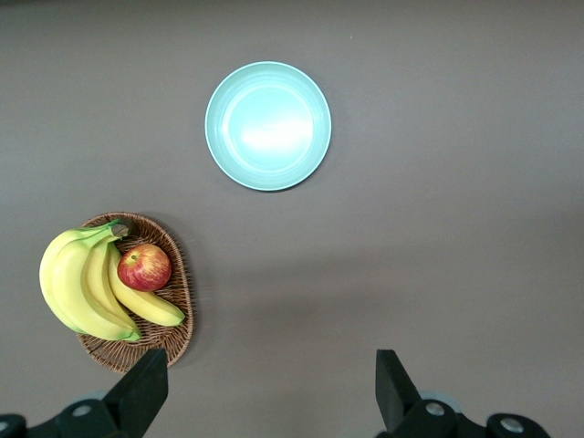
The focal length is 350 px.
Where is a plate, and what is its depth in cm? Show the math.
Position in the image: (268, 114)
Endpoints: (268, 61), (268, 190)
Apparent span = 190 − 61 = 129 px
Actual span ≈ 19.9 cm
Depth = focal length × actual span ÷ apparent span = 350 × 19.9 ÷ 129 = 54.0 cm
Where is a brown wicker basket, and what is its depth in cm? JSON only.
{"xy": [119, 356], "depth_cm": 60.1}
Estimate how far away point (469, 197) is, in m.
0.576
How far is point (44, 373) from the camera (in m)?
0.633
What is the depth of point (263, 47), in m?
0.564
